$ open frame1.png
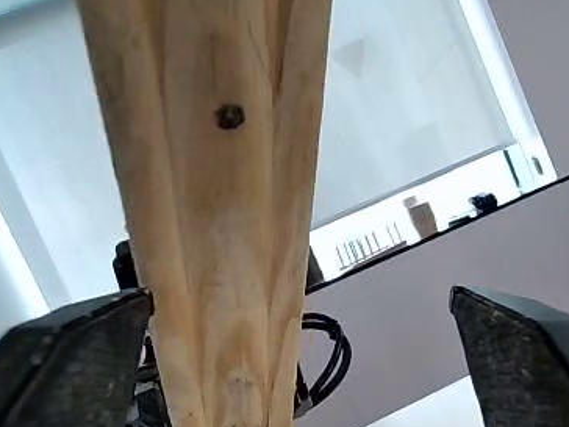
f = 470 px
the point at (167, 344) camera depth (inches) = 4.8
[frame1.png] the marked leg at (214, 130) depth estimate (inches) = 3.9
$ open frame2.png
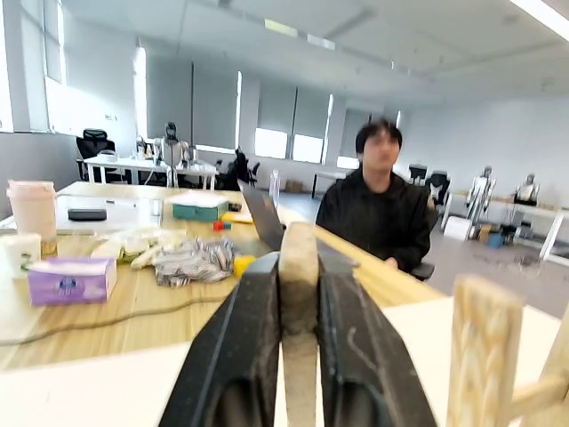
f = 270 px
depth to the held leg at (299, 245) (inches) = 3.4
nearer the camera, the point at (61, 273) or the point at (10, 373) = point at (10, 373)
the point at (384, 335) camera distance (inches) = 2.4
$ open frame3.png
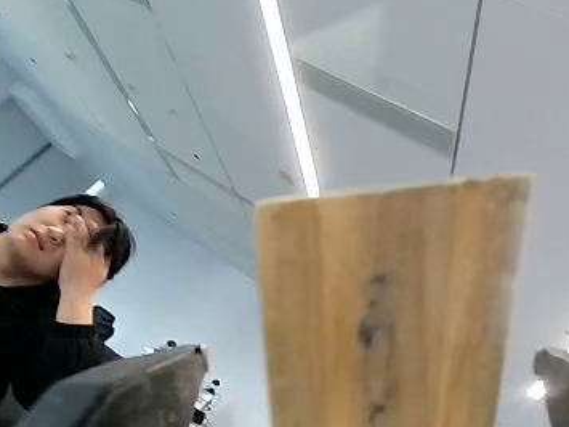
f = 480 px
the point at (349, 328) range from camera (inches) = 3.1
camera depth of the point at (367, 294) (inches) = 3.1
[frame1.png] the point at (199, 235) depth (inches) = 4.2
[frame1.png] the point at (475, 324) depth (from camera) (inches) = 3.5
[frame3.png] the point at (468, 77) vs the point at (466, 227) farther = point at (468, 77)
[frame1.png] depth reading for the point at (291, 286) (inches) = 5.0
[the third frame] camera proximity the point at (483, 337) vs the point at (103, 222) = point at (483, 337)
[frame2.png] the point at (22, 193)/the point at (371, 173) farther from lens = point at (371, 173)
